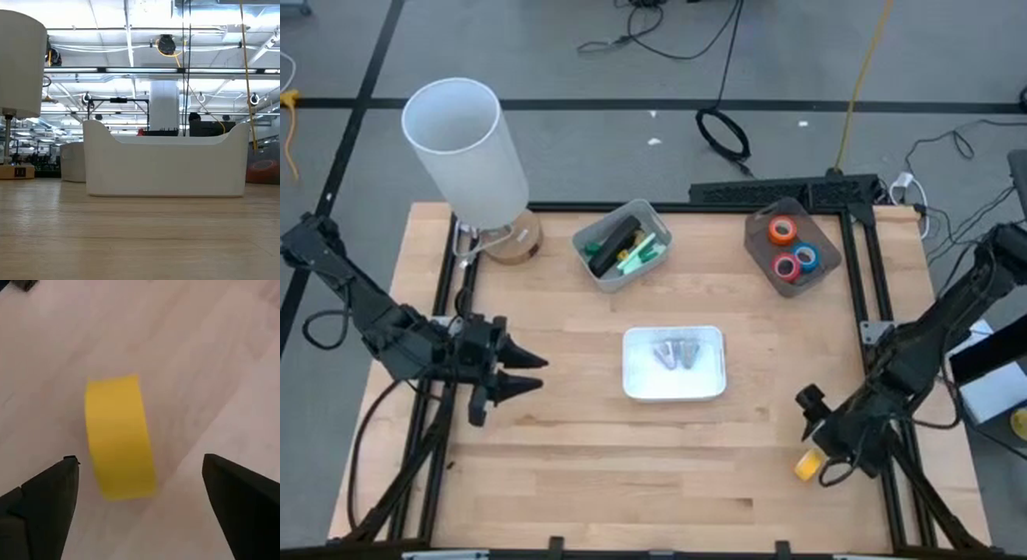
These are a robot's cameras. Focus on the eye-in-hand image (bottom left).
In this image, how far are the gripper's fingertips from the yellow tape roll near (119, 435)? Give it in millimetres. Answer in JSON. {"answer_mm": 18}
